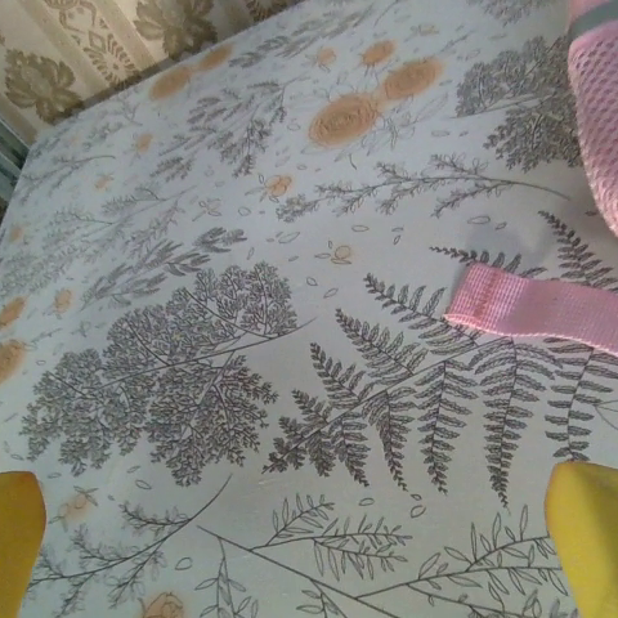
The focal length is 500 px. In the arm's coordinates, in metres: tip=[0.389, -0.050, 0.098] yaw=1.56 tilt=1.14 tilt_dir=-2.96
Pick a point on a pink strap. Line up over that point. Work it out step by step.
Pink strap: pixel (563, 316)
Spot straight below the gripper: (397, 566)
Gap right in the image ≈ 0.067 m
Gap up in the image ≈ 0.068 m
Image right, in the arm's axes = (cos(yaw), sin(yaw)) = (cos(1.56), sin(1.56)) = (0.011, 1.000)
Image up, in the arm's axes = (-sin(yaw), cos(yaw)) = (-1.000, 0.011)
Move = gap right × image right + gap up × image up = 0.067 × (0.011, 1.000) + 0.068 × (-1.000, 0.011) = (-0.067, 0.068) m
Target = tip + move = (0.389, -0.050) + (-0.067, 0.068) = (0.322, 0.018) m
Distance to move = √((-0.067)² + 0.068²) = 0.095 m
Lined up to begin with (within 0.02 m)? 0.095 ≥ 0.02, so no
